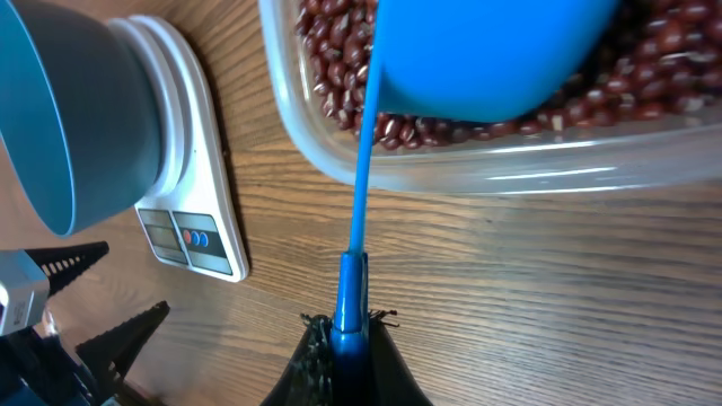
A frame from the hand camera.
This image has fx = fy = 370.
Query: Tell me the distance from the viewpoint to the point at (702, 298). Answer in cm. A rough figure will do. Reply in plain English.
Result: From the lens, the point at (702, 298) is about 13 centimetres away.
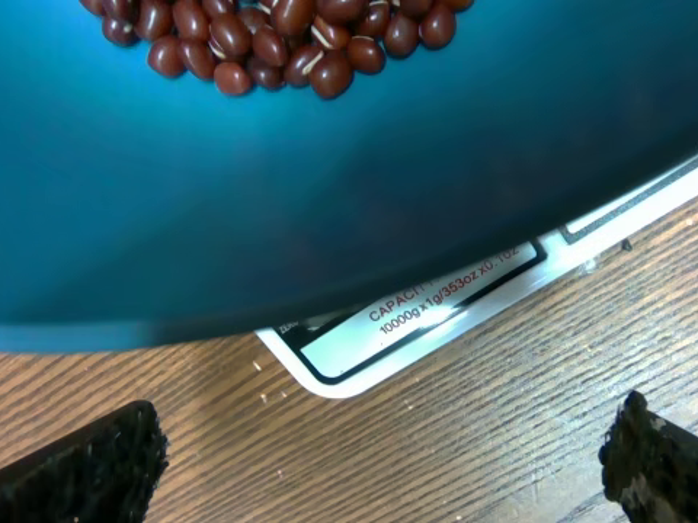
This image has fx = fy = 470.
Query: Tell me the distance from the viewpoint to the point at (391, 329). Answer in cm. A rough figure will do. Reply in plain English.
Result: From the lens, the point at (391, 329) is about 12 centimetres away.
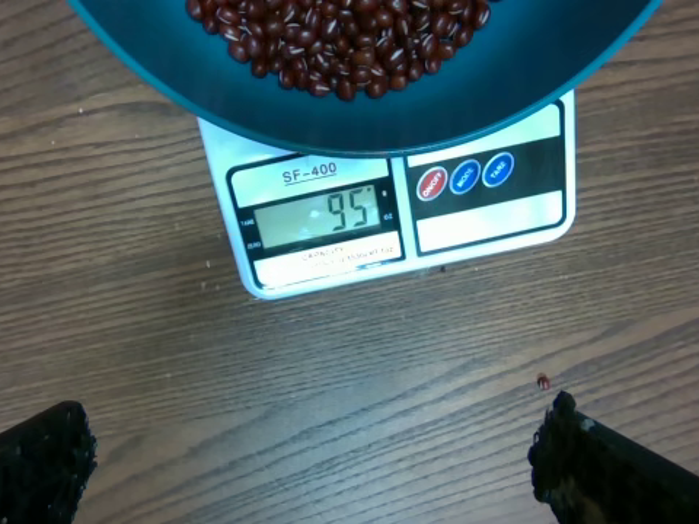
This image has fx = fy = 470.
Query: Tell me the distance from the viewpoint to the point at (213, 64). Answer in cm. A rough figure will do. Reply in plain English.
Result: From the lens, the point at (213, 64) is about 15 centimetres away.
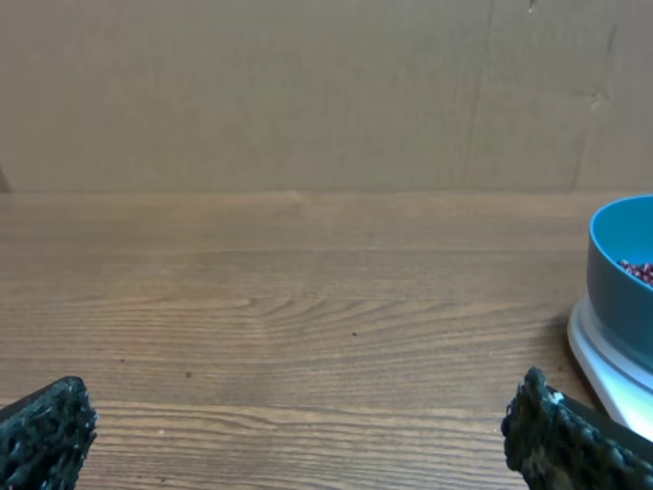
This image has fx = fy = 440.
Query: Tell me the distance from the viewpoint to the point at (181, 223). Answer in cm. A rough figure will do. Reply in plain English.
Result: From the lens, the point at (181, 223) is about 54 centimetres away.
